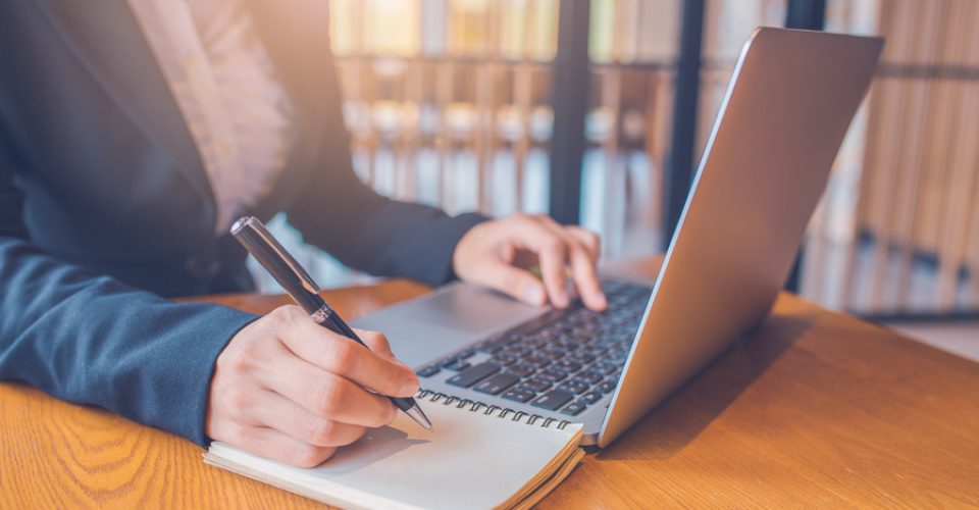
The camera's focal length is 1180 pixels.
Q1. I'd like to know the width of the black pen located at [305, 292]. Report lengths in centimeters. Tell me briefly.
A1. About 1.2 centimeters across.

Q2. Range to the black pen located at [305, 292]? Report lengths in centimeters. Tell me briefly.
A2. The camera is 58.7 centimeters from the black pen located at [305, 292].

